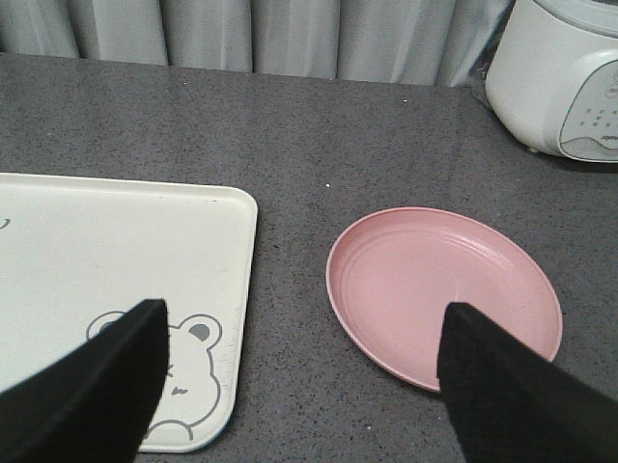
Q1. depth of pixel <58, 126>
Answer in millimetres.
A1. 587

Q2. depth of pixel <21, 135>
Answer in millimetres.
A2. 567

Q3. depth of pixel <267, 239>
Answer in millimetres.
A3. 472

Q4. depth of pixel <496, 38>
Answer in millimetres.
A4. 675

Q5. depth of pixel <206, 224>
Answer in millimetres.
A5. 472

